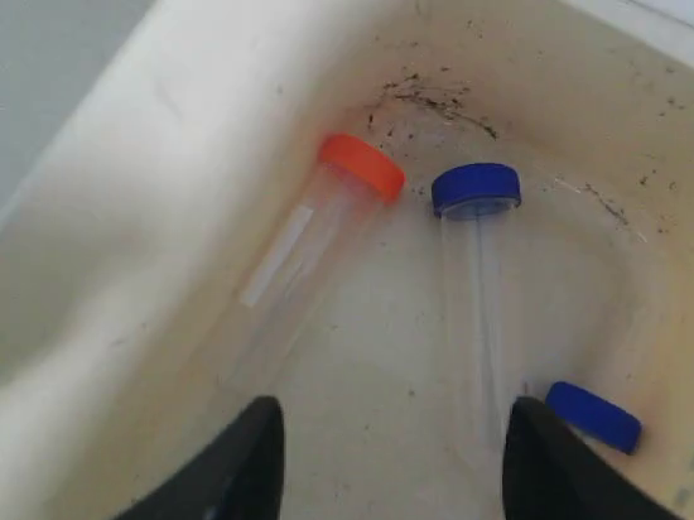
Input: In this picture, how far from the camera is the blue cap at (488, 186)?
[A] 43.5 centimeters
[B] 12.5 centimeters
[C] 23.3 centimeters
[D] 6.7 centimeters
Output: [C]
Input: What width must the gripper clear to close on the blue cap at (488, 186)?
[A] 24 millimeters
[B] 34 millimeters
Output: [B]
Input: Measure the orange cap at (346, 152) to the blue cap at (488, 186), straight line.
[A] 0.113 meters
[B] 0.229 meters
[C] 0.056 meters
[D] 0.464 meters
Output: [C]
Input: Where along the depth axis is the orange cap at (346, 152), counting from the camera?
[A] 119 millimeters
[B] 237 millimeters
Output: [B]
